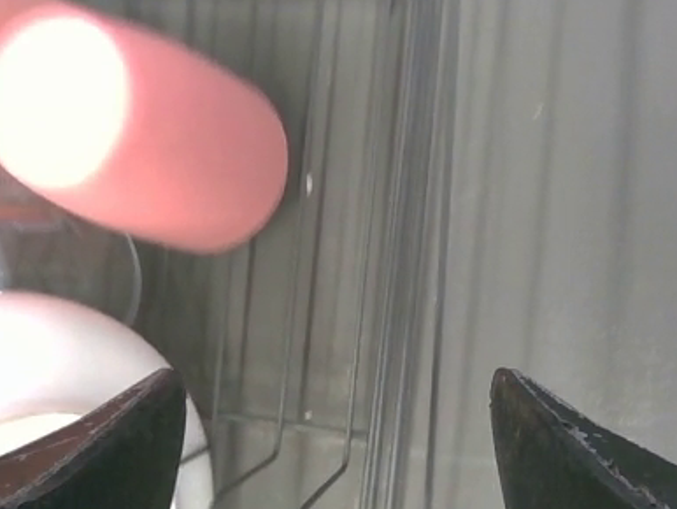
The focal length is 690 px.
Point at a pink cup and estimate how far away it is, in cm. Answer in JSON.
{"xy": [114, 120], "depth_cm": 19.7}
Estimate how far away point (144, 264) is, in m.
0.333
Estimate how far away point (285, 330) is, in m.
0.322
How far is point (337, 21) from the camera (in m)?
0.320
